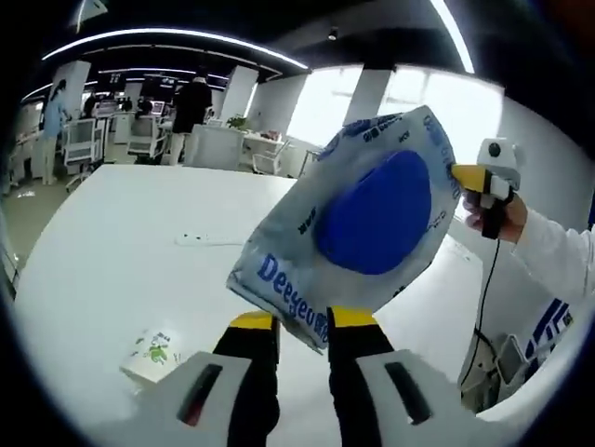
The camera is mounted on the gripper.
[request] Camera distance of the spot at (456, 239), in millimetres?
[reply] 1690 millimetres
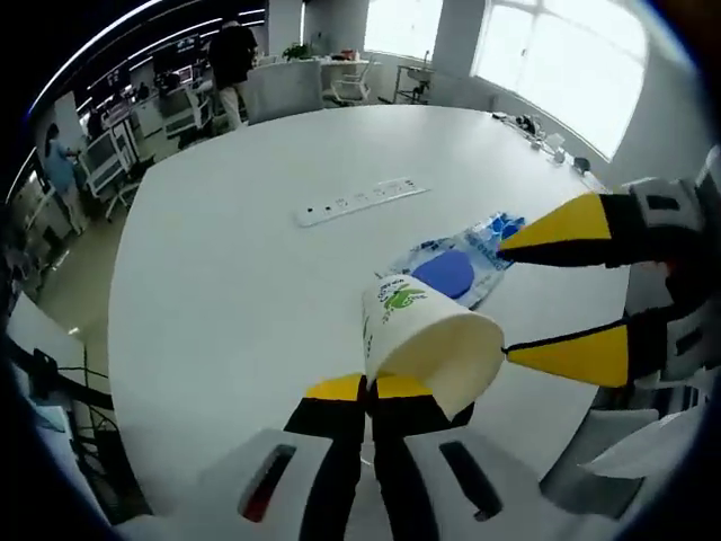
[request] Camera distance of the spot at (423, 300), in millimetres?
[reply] 115 millimetres
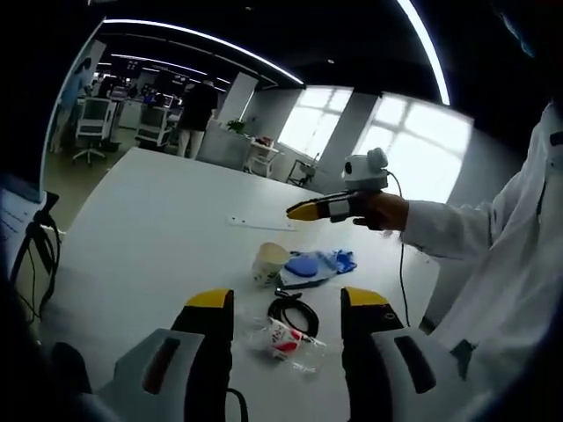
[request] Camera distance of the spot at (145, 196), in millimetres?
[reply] 437 millimetres
